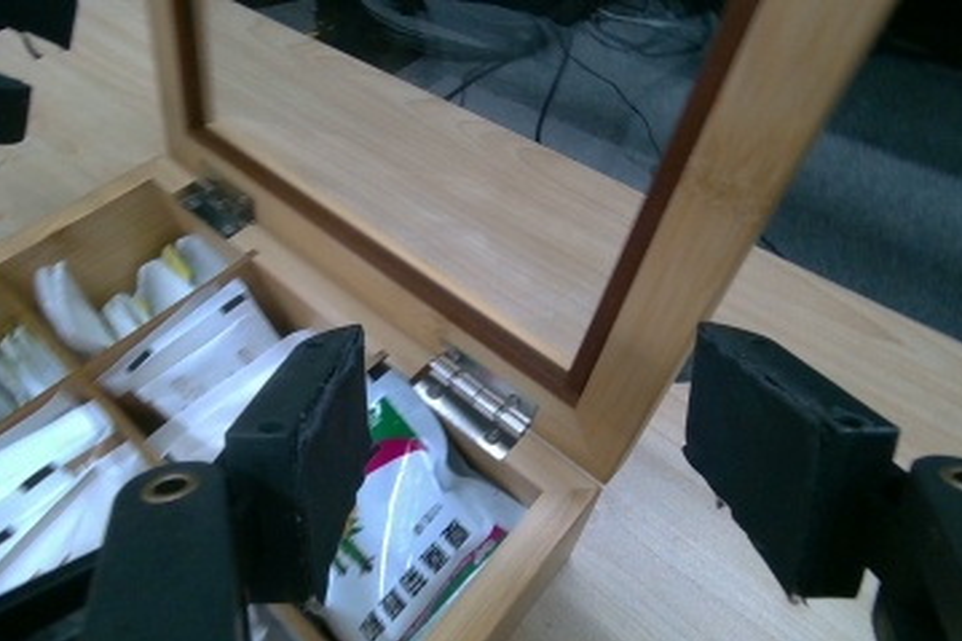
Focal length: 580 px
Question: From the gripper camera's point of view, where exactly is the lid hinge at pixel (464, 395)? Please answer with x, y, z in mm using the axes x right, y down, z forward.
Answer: (-4, 22, 182)

